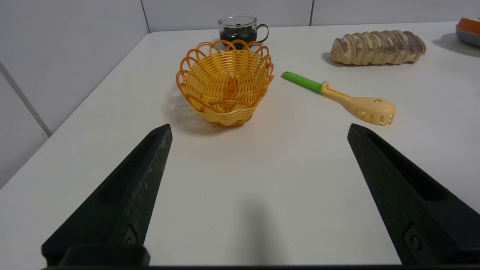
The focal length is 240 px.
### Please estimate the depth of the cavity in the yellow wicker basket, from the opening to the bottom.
3.9 centimetres

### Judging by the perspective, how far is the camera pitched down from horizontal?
40°

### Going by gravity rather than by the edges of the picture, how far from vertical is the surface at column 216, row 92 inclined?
78°

